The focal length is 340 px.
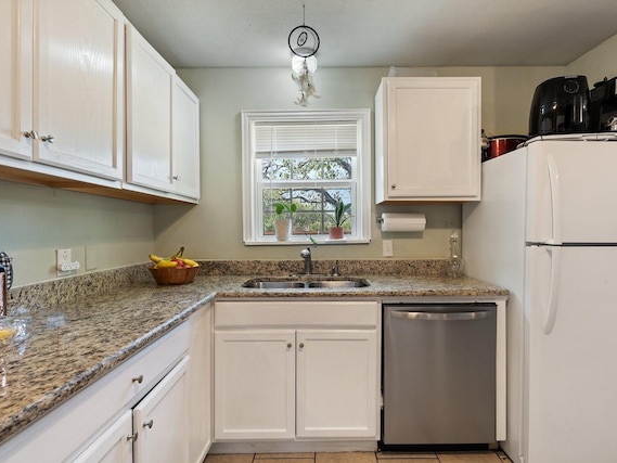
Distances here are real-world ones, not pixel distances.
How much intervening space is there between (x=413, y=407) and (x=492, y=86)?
220 cm

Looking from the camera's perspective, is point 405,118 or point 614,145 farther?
point 405,118

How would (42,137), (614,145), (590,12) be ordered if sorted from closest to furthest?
(42,137), (614,145), (590,12)

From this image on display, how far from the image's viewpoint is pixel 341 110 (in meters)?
2.42

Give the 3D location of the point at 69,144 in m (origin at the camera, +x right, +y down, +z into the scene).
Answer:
(-0.80, -0.29, 1.18)

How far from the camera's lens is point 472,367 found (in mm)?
1763

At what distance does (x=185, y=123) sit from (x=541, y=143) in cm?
198

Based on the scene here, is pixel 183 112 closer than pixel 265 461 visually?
No

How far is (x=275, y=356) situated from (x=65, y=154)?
1.28 m

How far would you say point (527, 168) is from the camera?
5.20ft

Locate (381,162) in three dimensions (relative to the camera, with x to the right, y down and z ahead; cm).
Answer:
(47, -44, 216)

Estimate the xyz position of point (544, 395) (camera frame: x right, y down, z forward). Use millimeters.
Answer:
(1120, 774, 1563)

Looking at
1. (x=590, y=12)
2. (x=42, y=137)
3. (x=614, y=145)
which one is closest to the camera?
(x=42, y=137)

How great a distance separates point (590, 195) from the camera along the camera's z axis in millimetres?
1508

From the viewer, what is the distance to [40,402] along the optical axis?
0.67 meters

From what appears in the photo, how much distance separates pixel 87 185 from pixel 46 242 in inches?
11.7

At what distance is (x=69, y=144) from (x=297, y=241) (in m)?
1.51

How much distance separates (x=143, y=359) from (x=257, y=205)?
158 cm

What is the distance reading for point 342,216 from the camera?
98.6 inches

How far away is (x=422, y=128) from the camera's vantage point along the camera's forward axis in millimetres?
2045

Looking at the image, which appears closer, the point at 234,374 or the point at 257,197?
the point at 234,374

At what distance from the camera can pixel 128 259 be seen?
2141mm

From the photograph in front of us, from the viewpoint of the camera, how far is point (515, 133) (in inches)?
94.1
